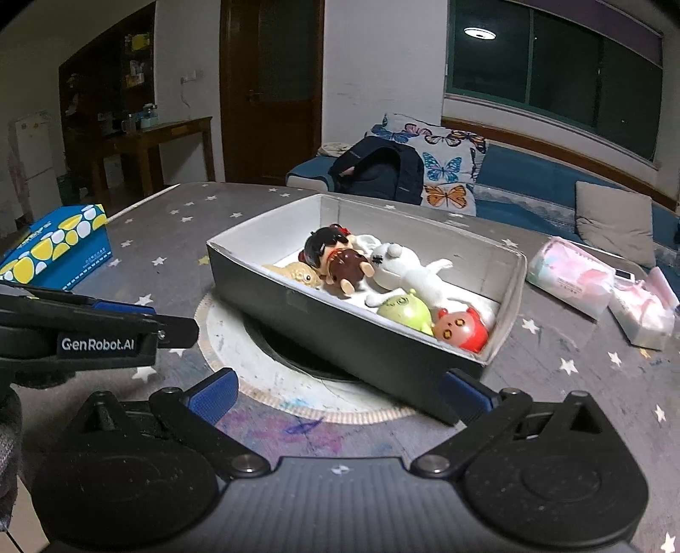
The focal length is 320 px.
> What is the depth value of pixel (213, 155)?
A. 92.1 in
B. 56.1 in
A.
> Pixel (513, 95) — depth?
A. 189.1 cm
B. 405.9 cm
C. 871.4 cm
A.
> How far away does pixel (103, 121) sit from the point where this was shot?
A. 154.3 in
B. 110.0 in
B.
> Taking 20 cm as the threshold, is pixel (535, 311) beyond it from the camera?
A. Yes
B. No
A.
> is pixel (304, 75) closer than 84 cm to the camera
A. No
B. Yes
A.
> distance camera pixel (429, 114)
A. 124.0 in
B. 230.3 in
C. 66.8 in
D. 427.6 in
C.
